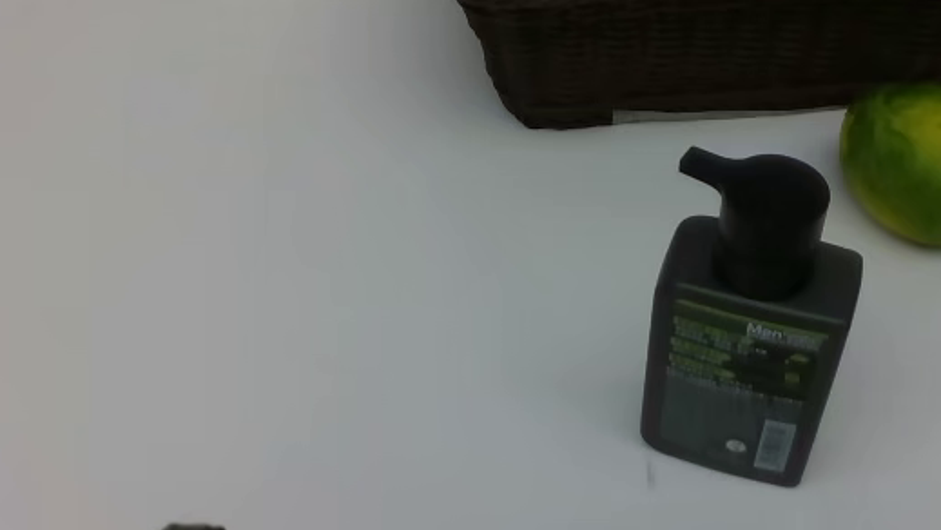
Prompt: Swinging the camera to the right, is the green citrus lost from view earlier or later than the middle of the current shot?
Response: Later.

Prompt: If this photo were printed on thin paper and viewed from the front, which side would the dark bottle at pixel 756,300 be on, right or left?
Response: Right.

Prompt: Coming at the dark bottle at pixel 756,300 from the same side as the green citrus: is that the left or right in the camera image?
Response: Right.

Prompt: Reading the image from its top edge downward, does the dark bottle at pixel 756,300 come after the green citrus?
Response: Yes.

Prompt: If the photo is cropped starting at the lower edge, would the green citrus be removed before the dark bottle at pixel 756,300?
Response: No.

